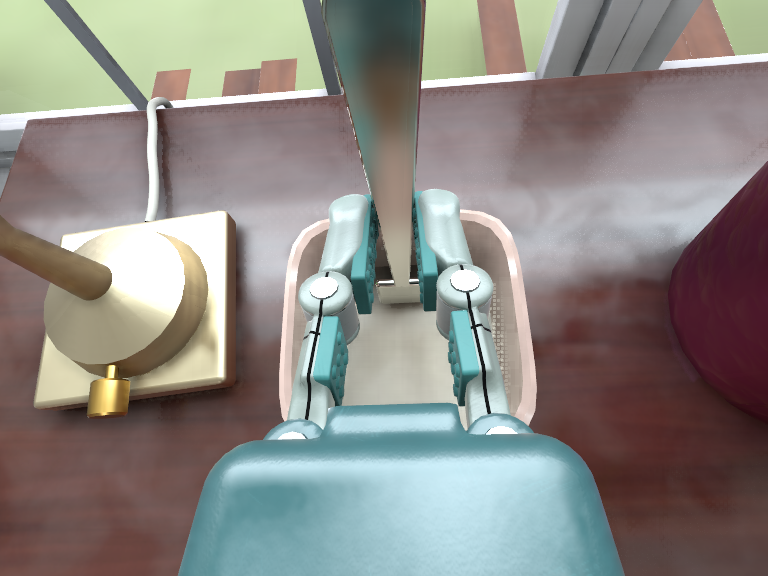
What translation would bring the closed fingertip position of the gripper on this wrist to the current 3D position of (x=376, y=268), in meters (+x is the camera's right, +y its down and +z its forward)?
(-0.007, 0.006, 0.073)

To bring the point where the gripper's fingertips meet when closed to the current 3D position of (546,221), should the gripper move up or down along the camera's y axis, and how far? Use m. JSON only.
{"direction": "up", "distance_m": 0.027}

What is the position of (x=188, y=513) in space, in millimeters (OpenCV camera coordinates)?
(-103, 119, 218)

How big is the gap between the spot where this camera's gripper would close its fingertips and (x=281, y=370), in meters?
0.06

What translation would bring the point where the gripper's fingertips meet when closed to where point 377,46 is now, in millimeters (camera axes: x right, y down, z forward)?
(-4, -30, -43)

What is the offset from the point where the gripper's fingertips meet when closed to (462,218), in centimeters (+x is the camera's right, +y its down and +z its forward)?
(2.6, -1.1, 3.3)

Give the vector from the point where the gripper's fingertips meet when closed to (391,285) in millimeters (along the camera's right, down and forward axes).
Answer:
(0, 14, 52)

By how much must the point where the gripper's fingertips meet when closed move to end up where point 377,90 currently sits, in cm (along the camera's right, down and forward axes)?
(-0.5, -2.6, -3.5)

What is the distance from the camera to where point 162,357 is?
0.23 meters

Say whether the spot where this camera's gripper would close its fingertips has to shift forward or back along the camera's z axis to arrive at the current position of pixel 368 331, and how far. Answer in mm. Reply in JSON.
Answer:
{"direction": "forward", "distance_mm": 64}

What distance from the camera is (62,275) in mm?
188

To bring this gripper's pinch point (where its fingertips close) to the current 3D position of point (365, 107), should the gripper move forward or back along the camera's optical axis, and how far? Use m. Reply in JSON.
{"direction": "back", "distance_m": 0.031}

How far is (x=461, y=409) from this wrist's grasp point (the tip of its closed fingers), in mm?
86

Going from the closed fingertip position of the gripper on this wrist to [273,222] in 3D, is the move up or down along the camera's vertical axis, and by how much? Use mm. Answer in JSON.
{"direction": "up", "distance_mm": 29}

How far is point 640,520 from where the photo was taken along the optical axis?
0.20 metres

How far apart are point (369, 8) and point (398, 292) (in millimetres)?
117

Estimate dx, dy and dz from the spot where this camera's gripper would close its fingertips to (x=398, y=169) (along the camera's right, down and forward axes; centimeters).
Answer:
(0.1, -1.6, -1.4)

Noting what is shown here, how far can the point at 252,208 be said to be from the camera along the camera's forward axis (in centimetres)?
28.0
